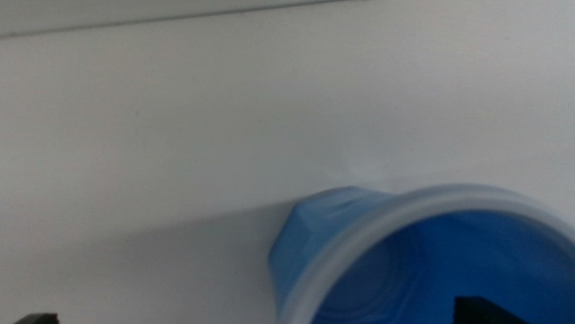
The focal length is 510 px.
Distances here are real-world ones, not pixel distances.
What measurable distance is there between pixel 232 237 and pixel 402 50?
0.084 m

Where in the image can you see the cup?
[365,255]

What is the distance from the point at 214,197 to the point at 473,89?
94 mm

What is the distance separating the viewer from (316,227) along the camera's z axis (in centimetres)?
17.5

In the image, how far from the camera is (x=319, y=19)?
16.4 centimetres

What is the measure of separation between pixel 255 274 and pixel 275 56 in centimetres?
7.5

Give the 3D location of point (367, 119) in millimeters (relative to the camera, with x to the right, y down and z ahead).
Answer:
(27, -14, 172)

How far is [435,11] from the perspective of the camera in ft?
0.554

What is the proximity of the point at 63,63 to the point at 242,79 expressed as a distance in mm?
56

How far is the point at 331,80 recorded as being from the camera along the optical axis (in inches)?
6.60

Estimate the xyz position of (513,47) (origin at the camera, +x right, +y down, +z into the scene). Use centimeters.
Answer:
(7.5, -3.8, 17.5)

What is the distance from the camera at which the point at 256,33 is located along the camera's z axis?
16.3cm

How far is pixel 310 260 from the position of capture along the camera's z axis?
0.575 feet

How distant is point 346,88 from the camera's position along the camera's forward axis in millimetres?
169

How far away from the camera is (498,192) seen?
0.610 ft
